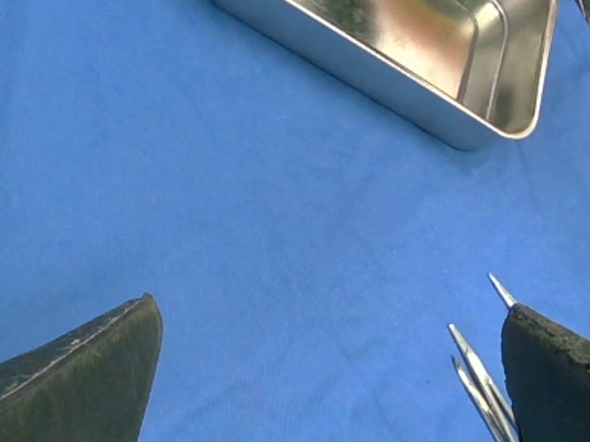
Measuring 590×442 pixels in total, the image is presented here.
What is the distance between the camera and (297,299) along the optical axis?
0.332 m

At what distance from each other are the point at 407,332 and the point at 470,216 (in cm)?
9.7

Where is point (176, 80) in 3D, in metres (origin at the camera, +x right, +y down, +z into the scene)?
(-0.064, -0.077, 0.337)

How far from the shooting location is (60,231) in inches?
11.45

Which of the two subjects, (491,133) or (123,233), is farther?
(491,133)

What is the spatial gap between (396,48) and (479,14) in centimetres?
8.3

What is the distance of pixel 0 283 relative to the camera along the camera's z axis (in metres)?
0.275

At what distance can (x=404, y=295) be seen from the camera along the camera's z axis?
0.363 metres

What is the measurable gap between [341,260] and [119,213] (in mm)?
126

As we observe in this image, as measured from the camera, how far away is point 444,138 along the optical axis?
0.403m

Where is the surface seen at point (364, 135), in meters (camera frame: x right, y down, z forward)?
(0.045, -0.054, 0.381)

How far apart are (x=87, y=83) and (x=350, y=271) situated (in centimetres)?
17.5

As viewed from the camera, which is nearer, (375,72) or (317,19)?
(317,19)

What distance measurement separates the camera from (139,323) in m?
0.138

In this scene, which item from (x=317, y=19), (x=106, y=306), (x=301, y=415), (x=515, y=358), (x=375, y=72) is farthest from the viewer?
(x=375, y=72)

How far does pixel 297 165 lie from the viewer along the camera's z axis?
0.355 m

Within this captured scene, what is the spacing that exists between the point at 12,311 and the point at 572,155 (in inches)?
15.80

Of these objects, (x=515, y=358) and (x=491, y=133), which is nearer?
(x=515, y=358)

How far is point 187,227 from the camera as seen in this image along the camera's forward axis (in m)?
0.317

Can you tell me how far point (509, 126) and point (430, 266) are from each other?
0.109 m

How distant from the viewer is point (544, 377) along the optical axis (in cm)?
11.4

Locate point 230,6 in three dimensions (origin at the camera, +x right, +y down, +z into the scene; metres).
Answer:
(-0.037, -0.124, 0.355)

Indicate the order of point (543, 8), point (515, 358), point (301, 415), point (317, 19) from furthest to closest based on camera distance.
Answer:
1. point (543, 8)
2. point (317, 19)
3. point (301, 415)
4. point (515, 358)
